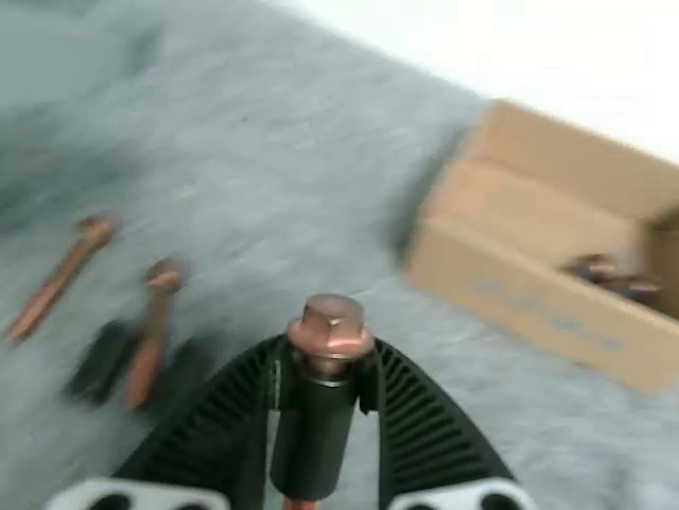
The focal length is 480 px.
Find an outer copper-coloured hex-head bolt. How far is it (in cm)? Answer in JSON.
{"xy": [98, 227], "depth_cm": 25.8}
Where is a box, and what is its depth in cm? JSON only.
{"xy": [538, 193], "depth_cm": 35.4}
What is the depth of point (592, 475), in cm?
21.9
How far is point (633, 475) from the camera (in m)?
0.222
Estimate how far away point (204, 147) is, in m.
0.332
